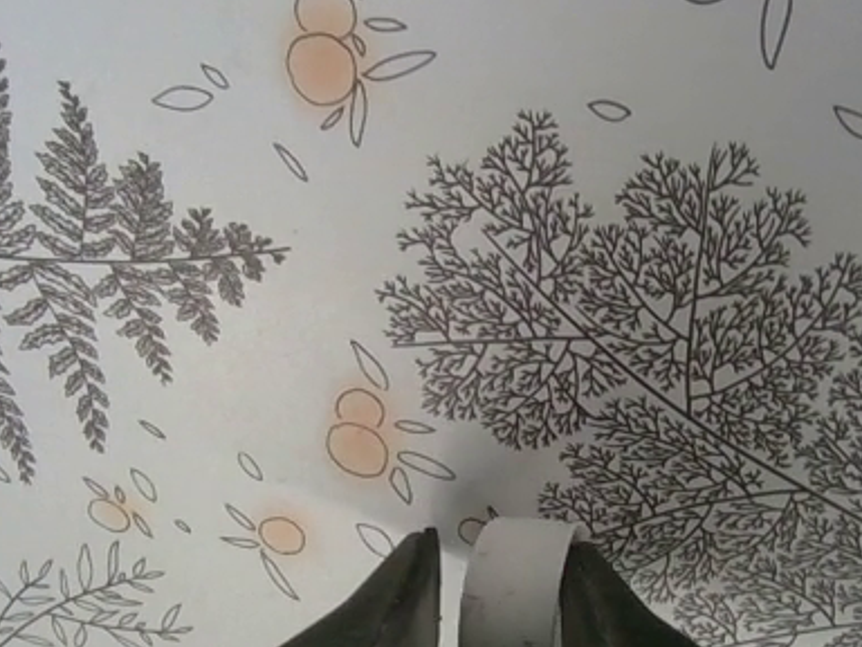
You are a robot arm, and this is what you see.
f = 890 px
Input: Measure the gap from the fingertips to the white bottle cap at (512, 616). [centimetres]
Output: 1.5cm
